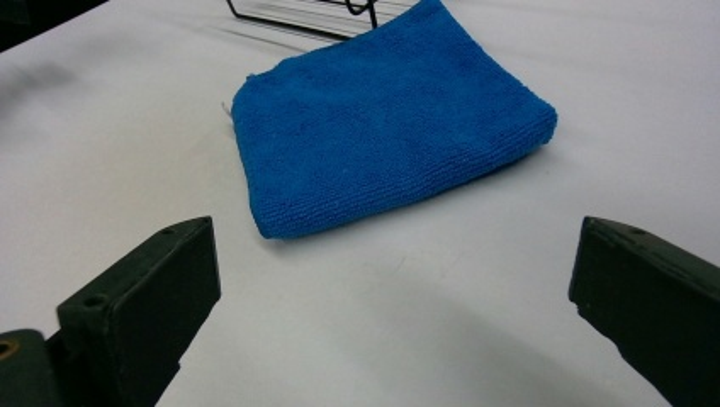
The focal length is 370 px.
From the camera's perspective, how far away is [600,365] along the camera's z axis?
0.123m

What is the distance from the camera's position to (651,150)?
0.174 m

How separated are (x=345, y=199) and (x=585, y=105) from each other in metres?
0.143

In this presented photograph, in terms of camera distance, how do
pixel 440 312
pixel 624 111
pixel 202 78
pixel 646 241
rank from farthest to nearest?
1. pixel 202 78
2. pixel 624 111
3. pixel 440 312
4. pixel 646 241

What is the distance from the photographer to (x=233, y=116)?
0.241m

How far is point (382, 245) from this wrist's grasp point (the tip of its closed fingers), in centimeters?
6.1

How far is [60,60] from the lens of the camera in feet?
1.378

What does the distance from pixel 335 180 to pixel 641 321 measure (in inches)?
5.32

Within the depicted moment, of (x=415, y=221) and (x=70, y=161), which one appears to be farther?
(x=70, y=161)

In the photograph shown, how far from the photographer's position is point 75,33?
0.471 meters

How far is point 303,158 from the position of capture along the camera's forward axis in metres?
0.198

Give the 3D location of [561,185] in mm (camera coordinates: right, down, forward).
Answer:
(95, -8, 172)

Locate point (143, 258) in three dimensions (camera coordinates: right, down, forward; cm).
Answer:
(-4.1, 1.1, 7.0)

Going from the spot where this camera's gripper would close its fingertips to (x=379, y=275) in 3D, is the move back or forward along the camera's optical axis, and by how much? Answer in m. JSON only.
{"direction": "forward", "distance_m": 0.049}

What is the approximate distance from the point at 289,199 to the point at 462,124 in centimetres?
9.6

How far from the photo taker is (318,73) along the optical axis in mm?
249

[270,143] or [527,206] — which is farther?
[270,143]

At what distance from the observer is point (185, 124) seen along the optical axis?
275 millimetres

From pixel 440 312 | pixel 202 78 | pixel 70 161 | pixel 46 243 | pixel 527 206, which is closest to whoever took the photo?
pixel 440 312

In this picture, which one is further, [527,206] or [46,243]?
[46,243]

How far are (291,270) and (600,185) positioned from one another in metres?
0.148

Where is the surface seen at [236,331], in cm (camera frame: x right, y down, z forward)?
(-5.3, 5.6, 15.9)

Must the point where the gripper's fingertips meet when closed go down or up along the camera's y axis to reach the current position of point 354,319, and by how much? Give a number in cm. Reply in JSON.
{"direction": "down", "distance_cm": 4.1}

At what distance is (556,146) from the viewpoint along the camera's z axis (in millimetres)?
187

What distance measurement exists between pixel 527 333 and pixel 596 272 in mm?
63

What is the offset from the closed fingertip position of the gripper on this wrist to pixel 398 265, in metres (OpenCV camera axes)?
(0.008, 0.021, 0.051)

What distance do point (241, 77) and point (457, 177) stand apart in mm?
212
